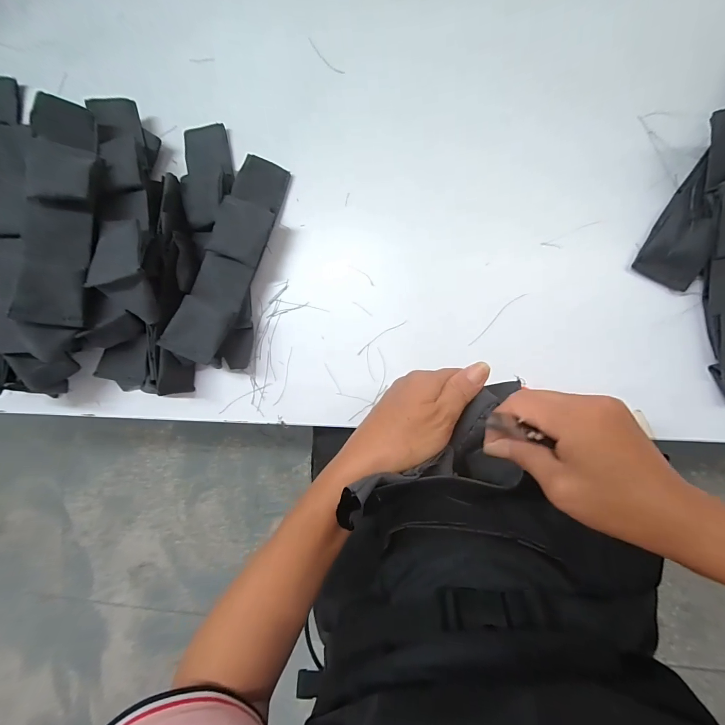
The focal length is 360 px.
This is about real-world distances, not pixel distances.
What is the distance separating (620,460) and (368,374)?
204 millimetres

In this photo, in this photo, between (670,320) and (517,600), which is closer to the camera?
(517,600)

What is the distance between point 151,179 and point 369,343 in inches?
10.28

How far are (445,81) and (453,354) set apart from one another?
243 millimetres

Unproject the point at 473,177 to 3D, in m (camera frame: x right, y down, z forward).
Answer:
(0.102, -0.170, 0.331)

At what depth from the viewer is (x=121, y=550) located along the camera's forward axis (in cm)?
138.9

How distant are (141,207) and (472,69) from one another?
31.4 centimetres

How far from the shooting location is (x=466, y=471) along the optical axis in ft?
0.885

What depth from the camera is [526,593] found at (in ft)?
0.890

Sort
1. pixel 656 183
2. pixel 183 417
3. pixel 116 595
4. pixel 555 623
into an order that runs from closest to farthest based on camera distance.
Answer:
pixel 555 623 < pixel 656 183 < pixel 183 417 < pixel 116 595

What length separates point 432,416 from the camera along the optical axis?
0.226m

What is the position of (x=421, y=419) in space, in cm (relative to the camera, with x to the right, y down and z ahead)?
(3.7, 3.6, 22.5)

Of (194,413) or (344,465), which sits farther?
(194,413)

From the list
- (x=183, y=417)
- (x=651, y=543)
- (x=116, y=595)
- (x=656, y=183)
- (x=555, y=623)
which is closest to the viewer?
(x=651, y=543)

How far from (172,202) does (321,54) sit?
0.198 metres

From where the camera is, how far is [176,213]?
0.323m

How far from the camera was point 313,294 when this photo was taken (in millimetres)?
345

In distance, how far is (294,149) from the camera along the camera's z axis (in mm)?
343

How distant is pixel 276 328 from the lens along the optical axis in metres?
0.350

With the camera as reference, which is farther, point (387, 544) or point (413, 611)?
point (387, 544)

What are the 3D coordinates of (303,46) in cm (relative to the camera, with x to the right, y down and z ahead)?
(-5.6, -30.1, 34.2)

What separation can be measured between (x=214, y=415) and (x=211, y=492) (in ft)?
3.398

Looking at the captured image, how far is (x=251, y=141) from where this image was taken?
1.145 feet
